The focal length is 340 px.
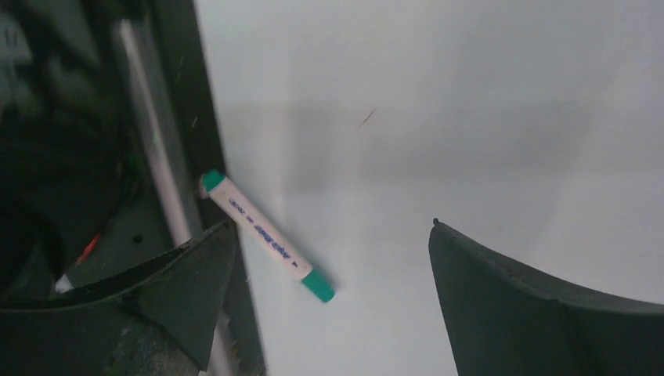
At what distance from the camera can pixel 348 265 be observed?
0.237 meters

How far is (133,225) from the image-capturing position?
0.203 meters

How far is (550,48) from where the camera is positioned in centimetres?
16.6

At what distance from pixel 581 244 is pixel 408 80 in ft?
0.589

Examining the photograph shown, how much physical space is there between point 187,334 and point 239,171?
0.110 metres

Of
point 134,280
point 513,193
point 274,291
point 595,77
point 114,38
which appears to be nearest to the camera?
point 134,280

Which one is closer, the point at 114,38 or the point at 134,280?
the point at 134,280

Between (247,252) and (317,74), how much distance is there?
12.6cm

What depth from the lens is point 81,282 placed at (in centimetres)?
22.1

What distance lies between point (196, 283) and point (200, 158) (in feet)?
0.341

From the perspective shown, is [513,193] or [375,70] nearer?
[375,70]

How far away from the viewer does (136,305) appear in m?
0.073

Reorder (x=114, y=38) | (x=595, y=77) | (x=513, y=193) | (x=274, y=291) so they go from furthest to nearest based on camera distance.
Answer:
(x=274, y=291) → (x=513, y=193) → (x=595, y=77) → (x=114, y=38)

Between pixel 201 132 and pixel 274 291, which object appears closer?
pixel 201 132

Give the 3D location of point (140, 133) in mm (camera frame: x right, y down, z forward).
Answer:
(-103, -29, 177)

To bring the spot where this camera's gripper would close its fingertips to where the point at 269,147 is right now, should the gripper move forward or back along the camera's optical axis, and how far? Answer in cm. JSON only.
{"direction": "forward", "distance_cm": 3.8}

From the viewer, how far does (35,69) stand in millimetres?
154

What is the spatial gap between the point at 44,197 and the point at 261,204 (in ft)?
0.338

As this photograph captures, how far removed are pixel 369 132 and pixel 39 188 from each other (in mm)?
148

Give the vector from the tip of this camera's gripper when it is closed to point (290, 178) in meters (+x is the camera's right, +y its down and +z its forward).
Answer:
(-0.024, -0.022, 0.049)

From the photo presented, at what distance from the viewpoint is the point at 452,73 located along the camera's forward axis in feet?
0.559

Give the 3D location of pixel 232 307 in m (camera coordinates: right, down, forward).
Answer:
(-0.080, 0.093, 0.261)

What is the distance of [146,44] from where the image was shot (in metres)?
0.155

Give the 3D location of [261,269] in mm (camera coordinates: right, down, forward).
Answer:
(-51, 56, 235)

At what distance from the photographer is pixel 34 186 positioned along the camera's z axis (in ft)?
0.418

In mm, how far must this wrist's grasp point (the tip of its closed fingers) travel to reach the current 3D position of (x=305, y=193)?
58

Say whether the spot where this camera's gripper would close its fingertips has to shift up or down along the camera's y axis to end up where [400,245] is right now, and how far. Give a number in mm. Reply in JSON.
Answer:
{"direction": "down", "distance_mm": 22}
